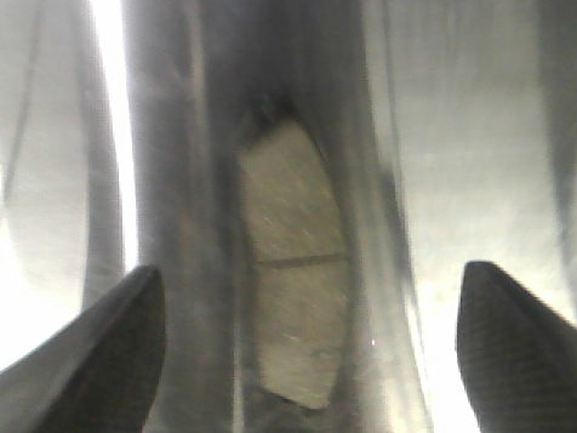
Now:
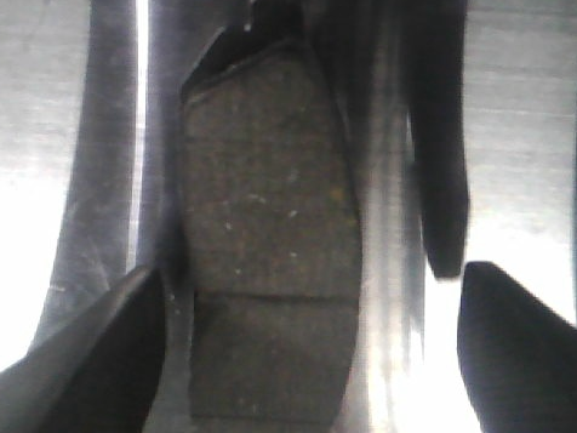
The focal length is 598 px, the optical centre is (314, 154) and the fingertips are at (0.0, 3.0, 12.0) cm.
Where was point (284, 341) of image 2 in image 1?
[306, 288]
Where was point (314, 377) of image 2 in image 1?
[328, 311]
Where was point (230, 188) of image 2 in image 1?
[267, 197]
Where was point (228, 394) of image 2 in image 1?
[276, 331]
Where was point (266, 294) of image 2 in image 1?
[292, 258]
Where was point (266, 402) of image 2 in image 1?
[300, 333]
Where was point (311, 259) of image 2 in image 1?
[316, 233]
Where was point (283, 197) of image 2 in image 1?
[296, 198]
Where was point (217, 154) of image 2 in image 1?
[260, 180]
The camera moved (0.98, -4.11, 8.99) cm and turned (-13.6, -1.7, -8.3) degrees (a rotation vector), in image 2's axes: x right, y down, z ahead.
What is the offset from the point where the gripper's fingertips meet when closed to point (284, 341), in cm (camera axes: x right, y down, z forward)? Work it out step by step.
Same point in image 1: (306, 288)
Lens distortion: small
With the camera's turn undone = (306, 288) rotated by (13.6, 1.7, 8.3) degrees = (315, 143)
Shift in y = 143 - 341 = -198 px
Pixels from centre = 143 - 154 = -11 px
Depth = (focal length * move down - pixels from centre * move ahead) / shift = (598 * (-4.11) - (-11) * 8.99) / (-198) = (-2457.78 - (-98.89)) / (-198) = -2358.89 / (-198) = 11.9 cm
Right of the camera = (x - centre x) * depth / focal length = (284 - 314) * 11.9 / 598 = -0.6 cm
Down from the camera = (y - centre y) * depth / focal length = (341 - 154) * 11.9 / 598 = 3.7 cm
Offset = (right, down, depth) - fingertips = (-0.6, 3.7, 11.9) - (0.0, 3.0, 12.0) = (-0.6, 0.7, -0.1) cm
If I closed now, would that point be between the fingertips? yes
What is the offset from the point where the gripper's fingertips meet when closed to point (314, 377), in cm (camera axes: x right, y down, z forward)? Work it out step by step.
Same point in image 1: (328, 311)
Lens distortion: small
With the camera's turn undone = (328, 311) rotated by (13.6, 1.7, 8.3) degrees = (333, 168)
Shift in y = 168 - 377 = -209 px
Pixels from centre = 168 - 154 = 14 px
Depth = (focal length * move down - pixels from centre * move ahead) / shift = (598 * (-4.11) - 14 * 8.99) / (-209) = (-2457.78 - 125.86) / (-209) = -2583.64 / (-209) = 12.4 cm
Right of the camera = (x - centre x) * depth / focal length = (314 - 314) * 12.4 / 598 = 0.0 cm
Down from the camera = (y - centre y) * depth / focal length = (377 - 154) * 12.4 / 598 = 4.6 cm
Offset = (right, down, depth) - fingertips = (0.0, 4.6, 12.4) - (0.0, 3.0, 12.0) = (0.0, 1.6, 0.4) cm
If I closed now, would that point be between the fingertips? maybe
